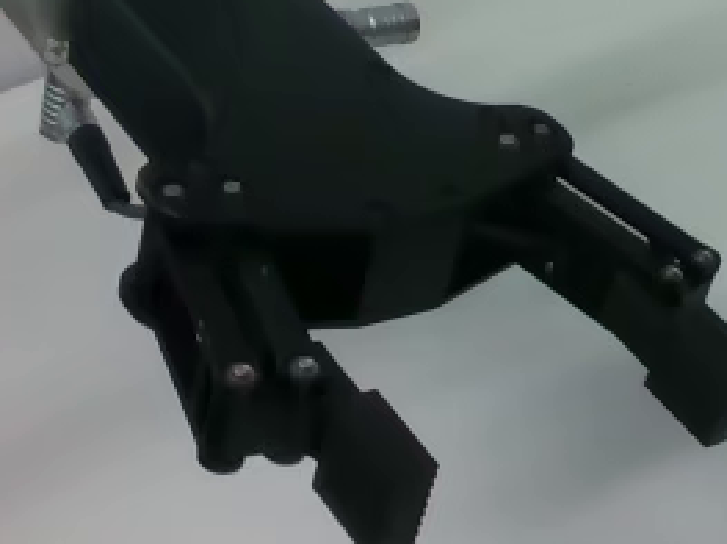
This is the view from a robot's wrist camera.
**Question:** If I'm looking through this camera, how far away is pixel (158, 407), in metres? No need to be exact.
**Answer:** 0.53 m.

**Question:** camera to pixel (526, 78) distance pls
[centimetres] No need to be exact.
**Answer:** 64 cm.

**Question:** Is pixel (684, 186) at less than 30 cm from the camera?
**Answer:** Nope.

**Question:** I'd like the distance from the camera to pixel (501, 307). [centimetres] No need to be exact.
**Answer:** 52 cm.

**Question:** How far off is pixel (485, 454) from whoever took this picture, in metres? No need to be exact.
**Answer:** 0.46 m.

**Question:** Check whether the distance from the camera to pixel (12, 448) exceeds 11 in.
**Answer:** Yep.

